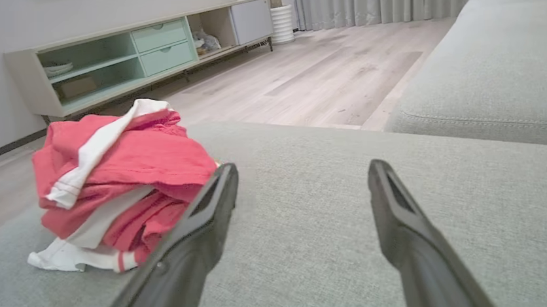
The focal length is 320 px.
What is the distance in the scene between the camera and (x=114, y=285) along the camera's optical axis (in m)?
0.262

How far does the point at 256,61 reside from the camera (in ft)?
9.326

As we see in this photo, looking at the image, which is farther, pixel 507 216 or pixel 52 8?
pixel 52 8

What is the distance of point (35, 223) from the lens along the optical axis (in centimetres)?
39.6

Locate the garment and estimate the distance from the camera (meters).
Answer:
(121, 174), 0.279 meters

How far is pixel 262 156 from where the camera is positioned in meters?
0.405

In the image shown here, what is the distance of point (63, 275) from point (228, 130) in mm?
294

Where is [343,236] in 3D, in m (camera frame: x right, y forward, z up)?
(0.053, 0.244, -0.063)

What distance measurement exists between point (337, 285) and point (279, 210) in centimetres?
9.6

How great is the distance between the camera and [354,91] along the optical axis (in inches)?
65.61

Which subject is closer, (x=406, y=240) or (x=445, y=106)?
(x=406, y=240)

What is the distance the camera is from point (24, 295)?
28.6 cm

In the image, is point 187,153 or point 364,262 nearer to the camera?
point 364,262

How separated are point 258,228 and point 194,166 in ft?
0.264

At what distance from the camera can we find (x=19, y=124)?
6.183 feet

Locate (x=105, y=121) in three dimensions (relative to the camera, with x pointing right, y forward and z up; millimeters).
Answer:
(-173, 346, 33)

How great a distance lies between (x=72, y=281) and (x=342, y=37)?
316.7 cm

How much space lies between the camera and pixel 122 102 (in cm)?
237.4
